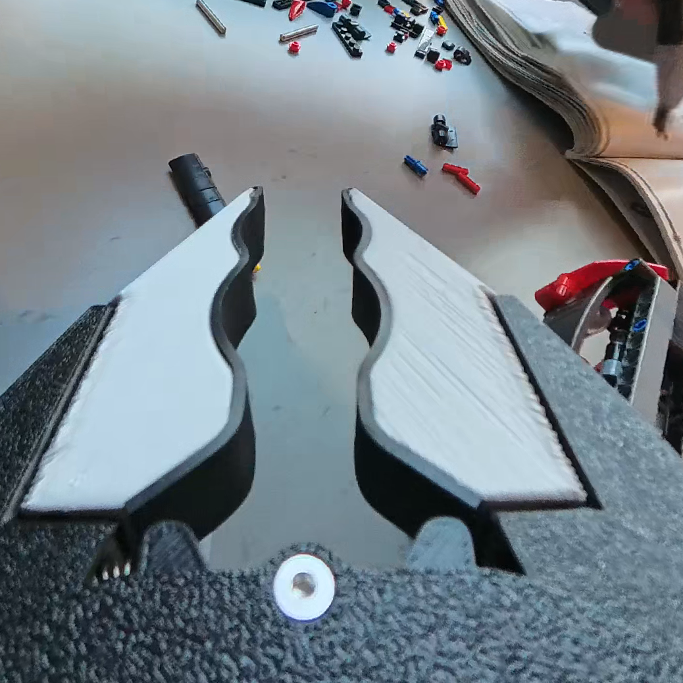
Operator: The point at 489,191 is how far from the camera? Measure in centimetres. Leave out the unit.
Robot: 31
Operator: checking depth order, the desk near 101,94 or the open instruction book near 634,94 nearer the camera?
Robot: desk
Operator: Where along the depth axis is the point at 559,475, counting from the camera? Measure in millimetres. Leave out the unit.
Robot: 72
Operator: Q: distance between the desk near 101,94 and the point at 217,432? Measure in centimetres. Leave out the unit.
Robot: 25
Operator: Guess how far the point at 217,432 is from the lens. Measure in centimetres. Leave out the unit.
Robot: 7
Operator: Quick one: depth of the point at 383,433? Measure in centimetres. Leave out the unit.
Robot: 8
